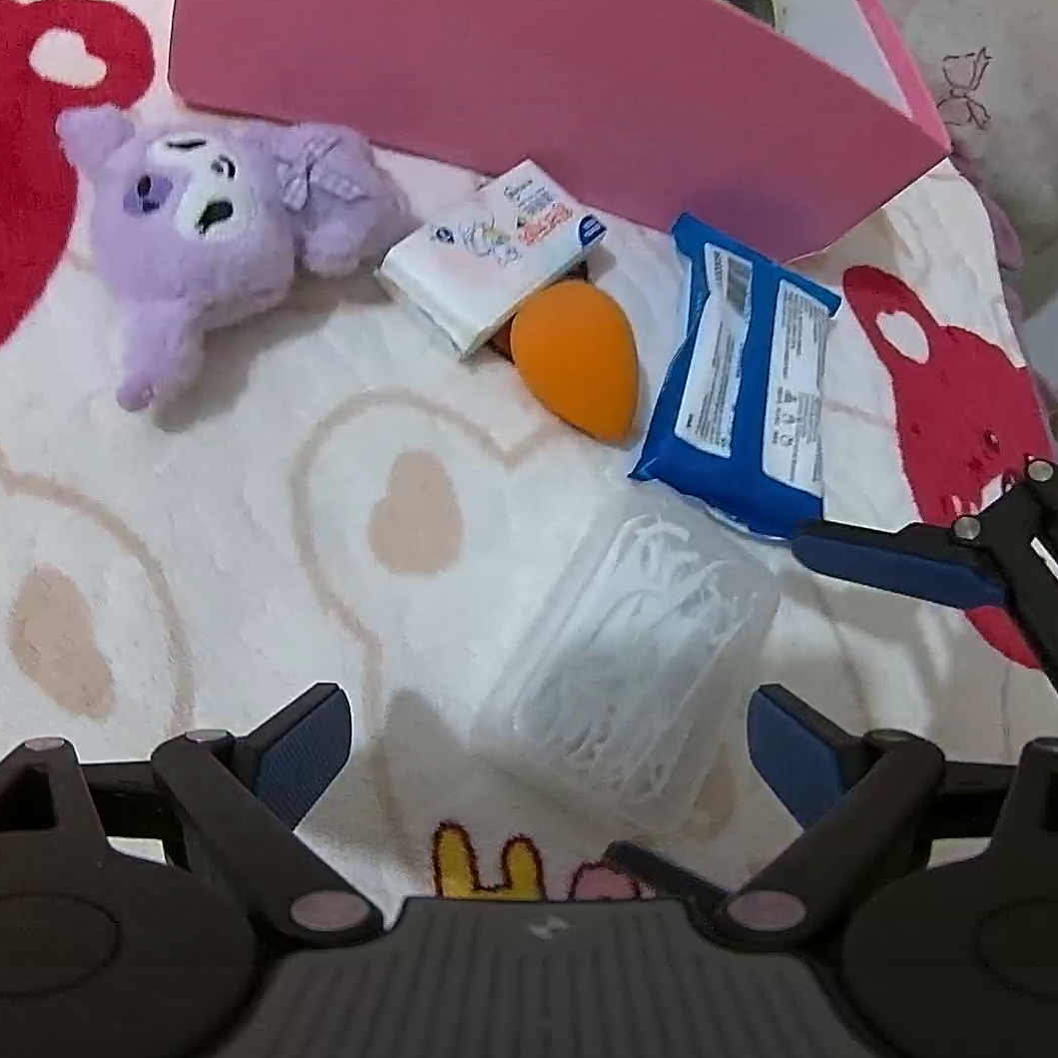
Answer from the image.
Would a ruler show the orange egg-shaped sponge as wider than 0.017 m?
A) Yes B) No
A
The purple plush @ (206, 218) from the orange egg-shaped sponge @ (572, 339), distance?
A) 0.117 m B) 0.196 m
A
What distance is the orange egg-shaped sponge from the camera at?
A) 0.128 m B) 0.410 m C) 0.229 m D) 0.072 m
C
What's the depth of the pink box in this frame?
A) 0.292 m B) 0.206 m C) 0.412 m
B
